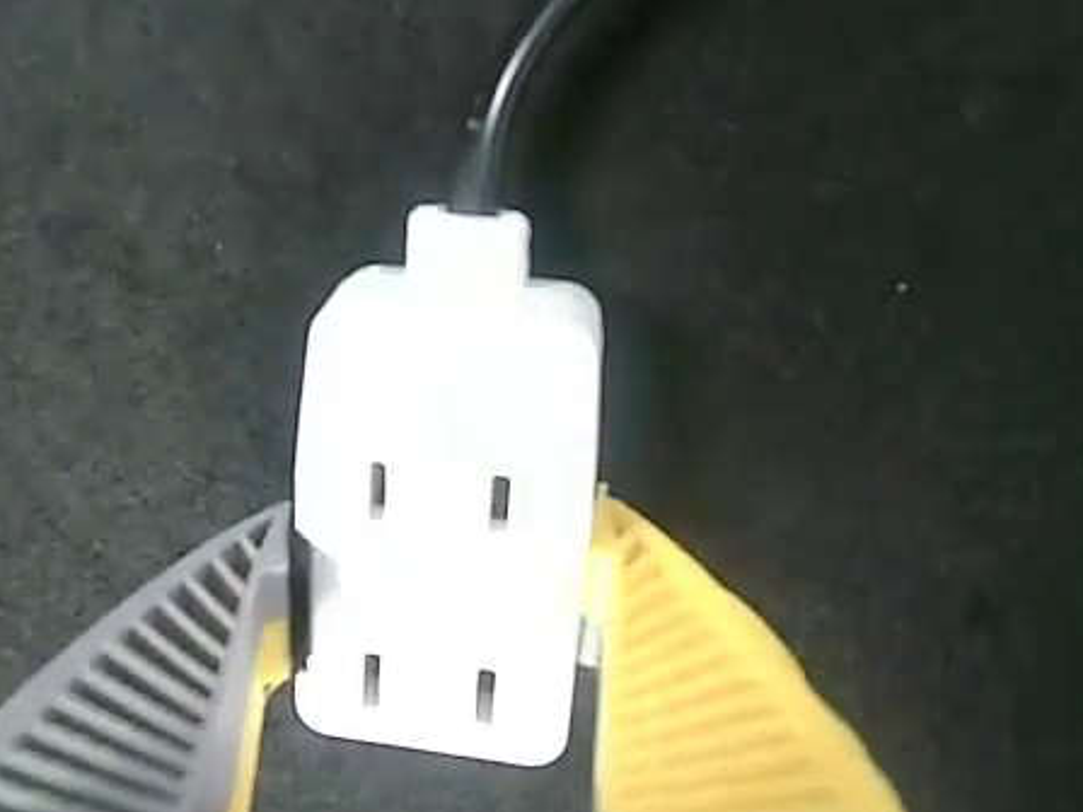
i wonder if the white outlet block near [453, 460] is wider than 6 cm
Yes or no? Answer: no
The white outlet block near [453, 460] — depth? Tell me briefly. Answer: Estimated at 10.7 cm.
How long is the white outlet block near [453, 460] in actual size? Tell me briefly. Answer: It measures roughly 5.6 cm.
